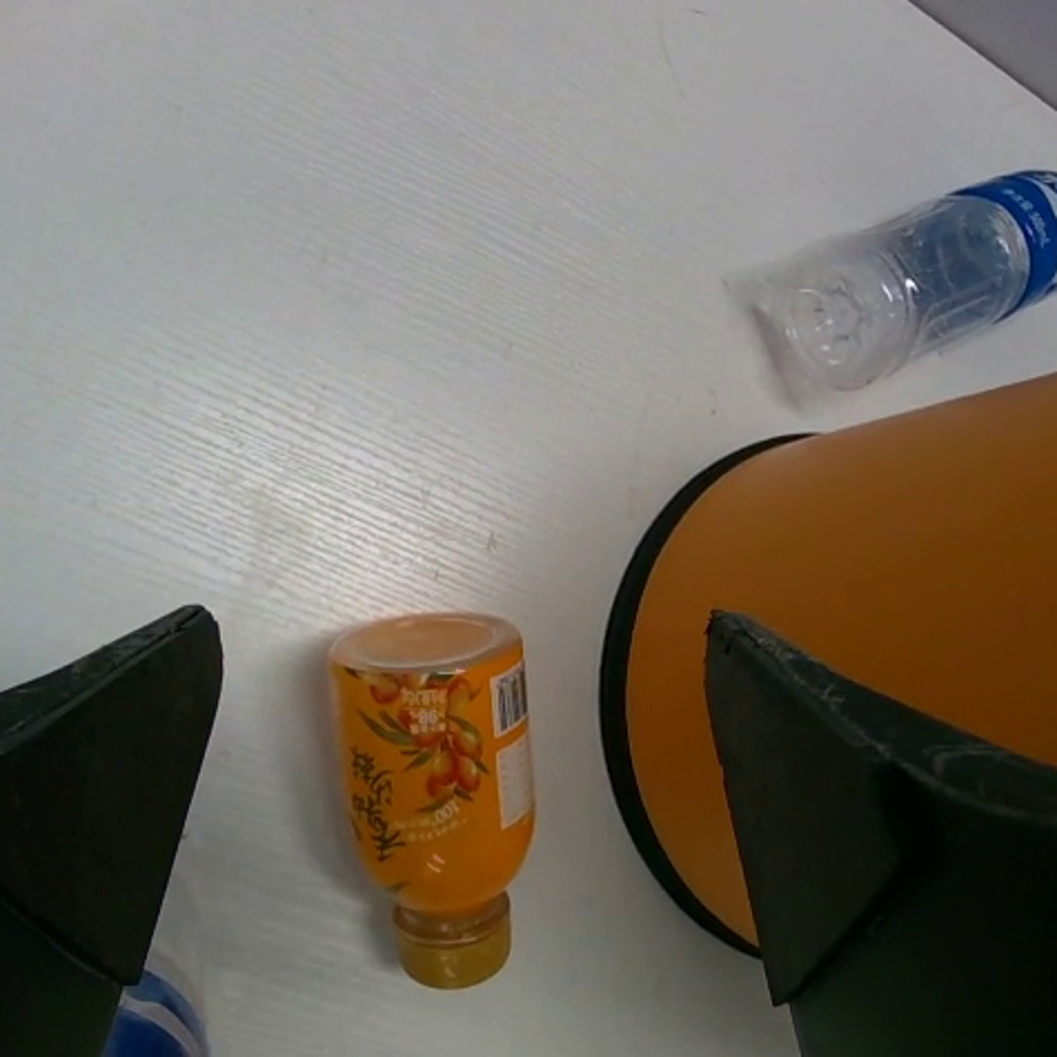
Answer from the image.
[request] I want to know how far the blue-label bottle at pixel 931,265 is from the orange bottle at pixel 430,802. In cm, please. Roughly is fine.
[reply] 29
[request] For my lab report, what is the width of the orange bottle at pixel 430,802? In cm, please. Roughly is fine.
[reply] 6
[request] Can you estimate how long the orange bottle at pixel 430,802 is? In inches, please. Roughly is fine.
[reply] 5
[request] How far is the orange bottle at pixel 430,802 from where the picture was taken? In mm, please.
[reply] 259
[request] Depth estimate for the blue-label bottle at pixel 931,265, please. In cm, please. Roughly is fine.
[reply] 36
